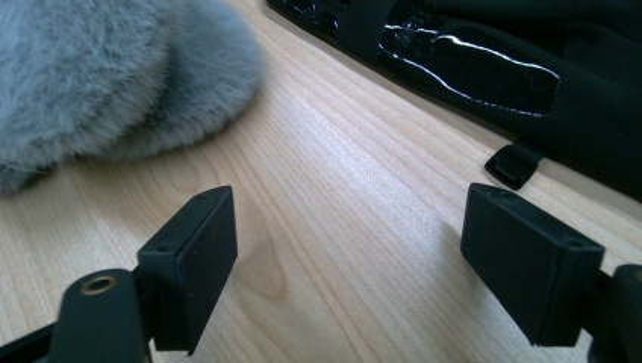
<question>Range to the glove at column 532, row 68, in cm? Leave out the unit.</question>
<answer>11.4</answer>
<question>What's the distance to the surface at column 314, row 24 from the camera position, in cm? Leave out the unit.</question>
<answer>15.0</answer>
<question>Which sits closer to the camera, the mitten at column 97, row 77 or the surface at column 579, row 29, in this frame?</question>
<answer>mitten at column 97, row 77</answer>
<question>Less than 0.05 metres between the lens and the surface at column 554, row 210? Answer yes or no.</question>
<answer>No.</answer>
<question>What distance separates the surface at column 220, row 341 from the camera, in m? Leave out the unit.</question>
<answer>0.096</answer>
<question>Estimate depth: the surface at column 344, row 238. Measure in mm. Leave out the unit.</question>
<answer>109</answer>
